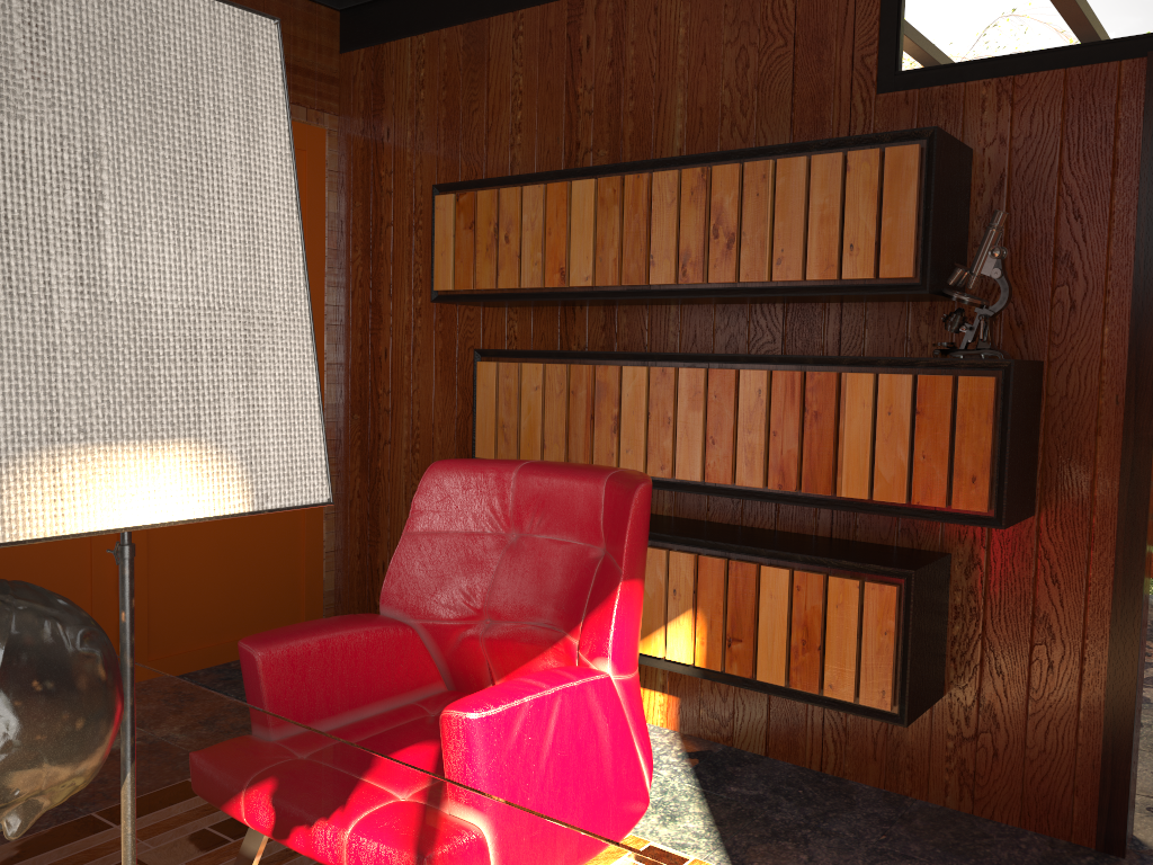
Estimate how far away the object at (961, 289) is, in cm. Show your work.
Opposite edges: (997, 210), (979, 357)
Real size ≈ 35.6 cm
Size in the image = √((997 − 979)² + (357 − 210)²) = 148 px
Focal length ≈ 1000 px
Depth = focal length × real size / size in the image = 1000 × 35.6 / 148 = 240.5 cm
